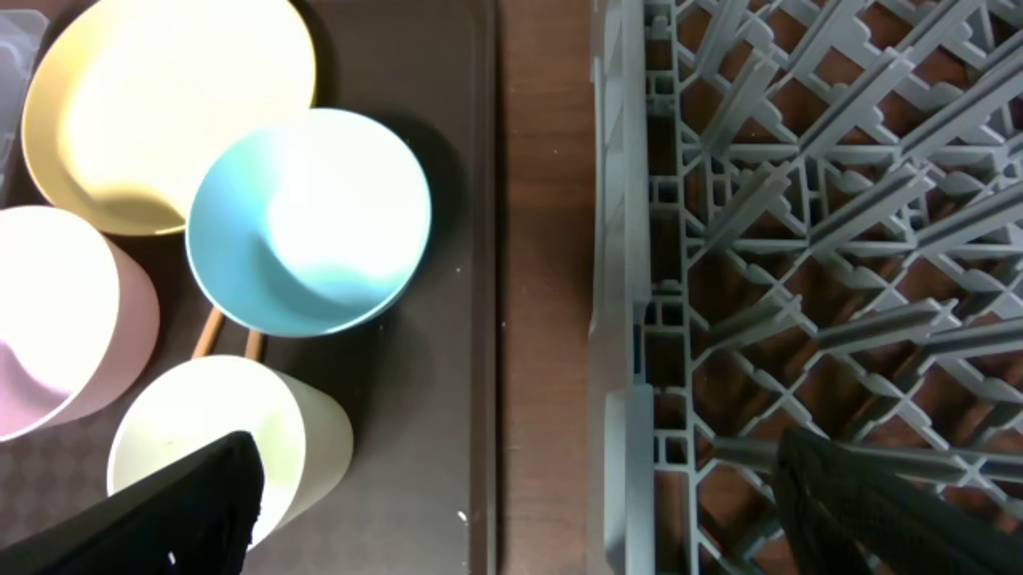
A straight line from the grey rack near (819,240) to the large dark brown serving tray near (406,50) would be 264 mm long.
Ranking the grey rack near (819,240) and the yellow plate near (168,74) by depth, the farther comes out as the yellow plate.
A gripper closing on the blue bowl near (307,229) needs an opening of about 117 mm.
